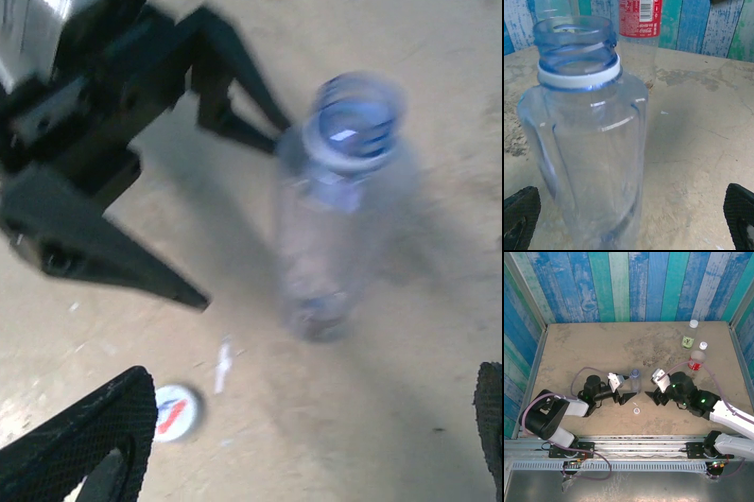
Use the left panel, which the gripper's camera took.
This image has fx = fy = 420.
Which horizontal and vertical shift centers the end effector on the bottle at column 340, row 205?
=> Right 0.4 in; up 0.6 in.
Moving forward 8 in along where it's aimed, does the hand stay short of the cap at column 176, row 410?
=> No.
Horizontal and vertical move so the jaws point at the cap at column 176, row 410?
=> Left 3.2 in; down 5.1 in.
